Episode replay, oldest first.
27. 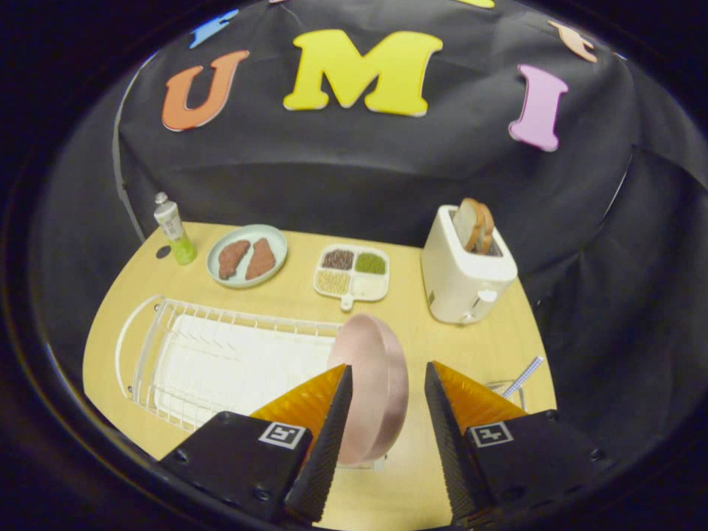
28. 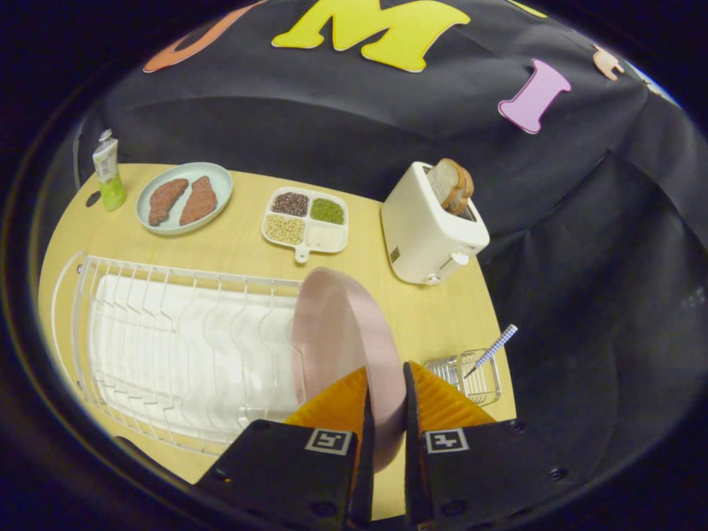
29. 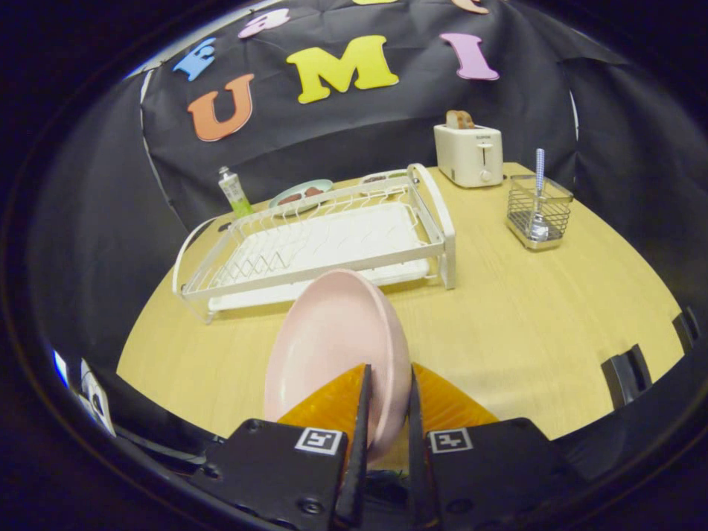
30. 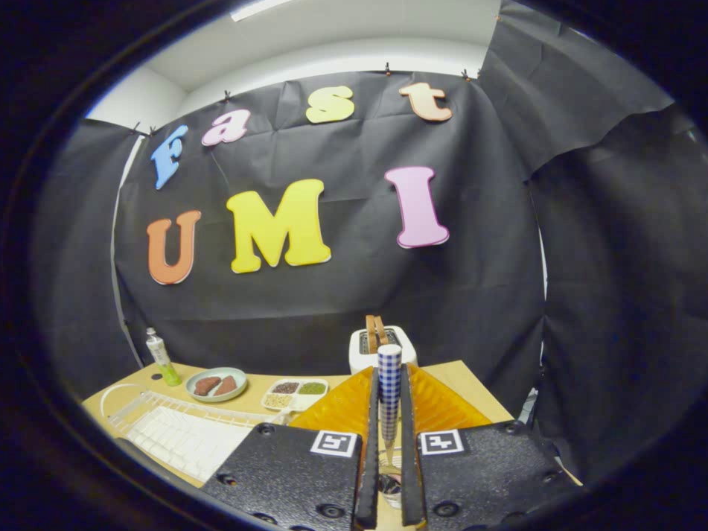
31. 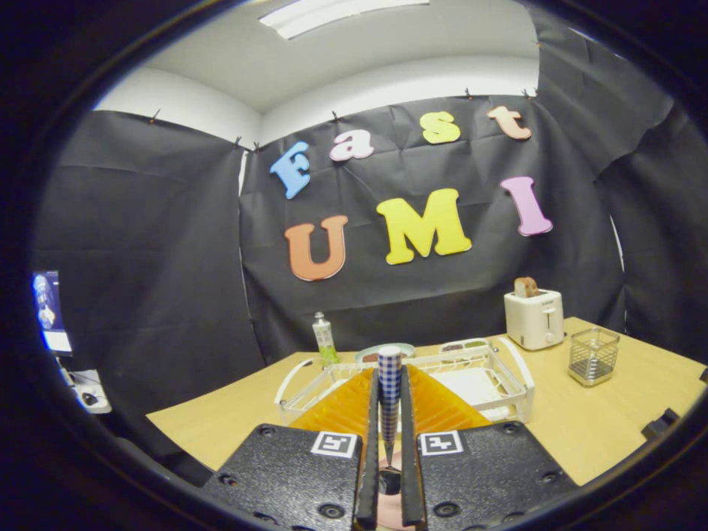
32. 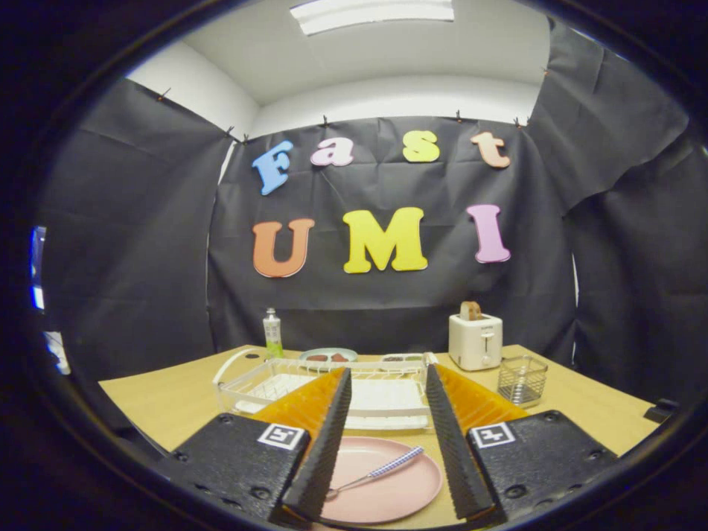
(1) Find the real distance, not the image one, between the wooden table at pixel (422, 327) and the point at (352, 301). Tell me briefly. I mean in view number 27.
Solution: roughly 14.9 cm
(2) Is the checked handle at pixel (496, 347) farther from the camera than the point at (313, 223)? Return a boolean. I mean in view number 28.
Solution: false
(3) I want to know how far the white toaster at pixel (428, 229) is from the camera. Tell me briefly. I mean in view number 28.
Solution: I'd estimate 34.5 cm.
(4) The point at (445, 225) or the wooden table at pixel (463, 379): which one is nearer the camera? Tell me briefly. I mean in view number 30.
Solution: The wooden table at pixel (463, 379) is closer to the camera.
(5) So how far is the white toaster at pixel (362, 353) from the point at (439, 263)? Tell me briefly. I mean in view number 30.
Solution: Straight line: 43.6 cm.
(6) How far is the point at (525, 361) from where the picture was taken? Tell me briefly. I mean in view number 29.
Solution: Looks like 16.9 cm.
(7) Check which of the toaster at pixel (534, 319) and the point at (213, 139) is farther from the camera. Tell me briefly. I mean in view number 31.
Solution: I think the point at (213, 139).
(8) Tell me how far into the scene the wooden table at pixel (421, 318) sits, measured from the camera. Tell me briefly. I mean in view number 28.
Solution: Approximately 41.7 cm.
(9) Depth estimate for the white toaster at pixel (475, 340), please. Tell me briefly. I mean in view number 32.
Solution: Roughly 54.8 cm from the viewpoint.
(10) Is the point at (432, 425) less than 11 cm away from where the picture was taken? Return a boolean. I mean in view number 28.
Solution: true
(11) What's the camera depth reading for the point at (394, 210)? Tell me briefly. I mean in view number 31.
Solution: That's 99.0 cm.
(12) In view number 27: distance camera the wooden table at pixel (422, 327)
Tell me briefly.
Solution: The camera is 43.9 cm from the wooden table at pixel (422, 327).
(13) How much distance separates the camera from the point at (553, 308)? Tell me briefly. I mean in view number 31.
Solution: Somewhere near 43.5 cm.
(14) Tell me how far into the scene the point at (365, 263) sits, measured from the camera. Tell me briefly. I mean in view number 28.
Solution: 45.4 cm.
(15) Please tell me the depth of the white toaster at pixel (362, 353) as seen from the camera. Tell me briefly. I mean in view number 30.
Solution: 41.9 cm or so.
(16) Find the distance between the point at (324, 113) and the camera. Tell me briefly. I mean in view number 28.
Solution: I'd say 43.0 cm.
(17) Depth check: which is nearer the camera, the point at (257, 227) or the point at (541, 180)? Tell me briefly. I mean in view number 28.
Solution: It looks like the point at (257, 227) is nearer.
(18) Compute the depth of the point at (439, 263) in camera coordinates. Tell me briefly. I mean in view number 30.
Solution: 71.6 cm.
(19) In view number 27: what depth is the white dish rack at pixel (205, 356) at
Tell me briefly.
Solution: It's 34.4 cm away.
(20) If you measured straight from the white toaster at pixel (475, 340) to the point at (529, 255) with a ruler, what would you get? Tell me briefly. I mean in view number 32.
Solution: approx 63.7 cm
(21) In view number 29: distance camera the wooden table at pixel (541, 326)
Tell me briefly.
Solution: Around 19.1 cm.
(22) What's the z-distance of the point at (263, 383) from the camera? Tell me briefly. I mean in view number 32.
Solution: The depth is 46.5 cm.
